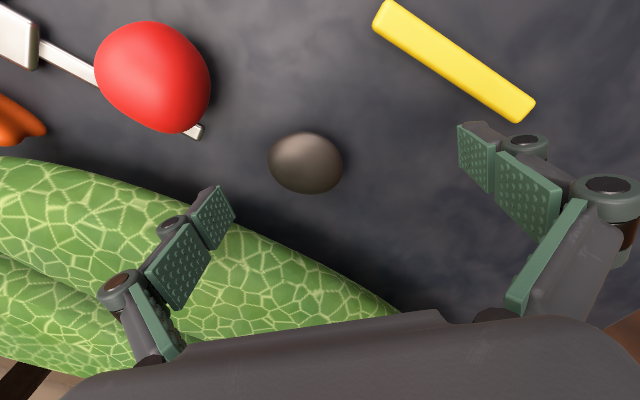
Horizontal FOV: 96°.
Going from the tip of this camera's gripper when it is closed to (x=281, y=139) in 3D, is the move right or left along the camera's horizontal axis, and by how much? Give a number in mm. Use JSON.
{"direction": "left", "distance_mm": 35}

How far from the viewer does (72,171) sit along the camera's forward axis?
0.633 ft

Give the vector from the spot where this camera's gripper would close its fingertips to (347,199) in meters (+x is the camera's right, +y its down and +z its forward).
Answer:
(0.014, 0.014, 0.071)

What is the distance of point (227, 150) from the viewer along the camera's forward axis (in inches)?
8.78

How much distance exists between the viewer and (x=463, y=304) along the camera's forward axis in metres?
0.30

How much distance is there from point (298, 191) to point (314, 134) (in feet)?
0.16

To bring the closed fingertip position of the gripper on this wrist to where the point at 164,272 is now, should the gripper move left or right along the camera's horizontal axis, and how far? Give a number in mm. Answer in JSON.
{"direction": "left", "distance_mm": 74}

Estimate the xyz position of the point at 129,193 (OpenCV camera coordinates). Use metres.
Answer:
(-0.128, -0.004, 0.194)

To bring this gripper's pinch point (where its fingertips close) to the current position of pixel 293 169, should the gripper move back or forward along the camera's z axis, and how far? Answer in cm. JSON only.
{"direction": "forward", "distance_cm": 3.3}

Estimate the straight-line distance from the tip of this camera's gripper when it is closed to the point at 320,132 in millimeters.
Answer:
56

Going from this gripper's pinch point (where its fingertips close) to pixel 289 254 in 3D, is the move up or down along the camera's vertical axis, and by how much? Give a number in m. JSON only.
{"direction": "down", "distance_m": 0.055}

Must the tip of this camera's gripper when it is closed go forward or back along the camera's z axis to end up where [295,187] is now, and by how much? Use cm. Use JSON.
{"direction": "forward", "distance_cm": 4.8}

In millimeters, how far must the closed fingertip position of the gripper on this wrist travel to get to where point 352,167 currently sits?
59

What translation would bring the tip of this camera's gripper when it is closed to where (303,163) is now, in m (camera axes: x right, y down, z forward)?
(-0.020, -0.011, 0.030)

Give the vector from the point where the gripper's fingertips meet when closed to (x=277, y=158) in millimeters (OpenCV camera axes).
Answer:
(-38, -15, 32)

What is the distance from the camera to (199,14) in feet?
0.58

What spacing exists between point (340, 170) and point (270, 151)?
52 mm

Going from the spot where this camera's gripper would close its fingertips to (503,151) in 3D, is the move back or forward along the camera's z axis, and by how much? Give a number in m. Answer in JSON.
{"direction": "back", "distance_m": 0.054}

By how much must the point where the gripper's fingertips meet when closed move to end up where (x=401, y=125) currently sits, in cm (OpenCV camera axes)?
(5.0, -3.9, 3.7)

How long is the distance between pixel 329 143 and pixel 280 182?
5.0cm
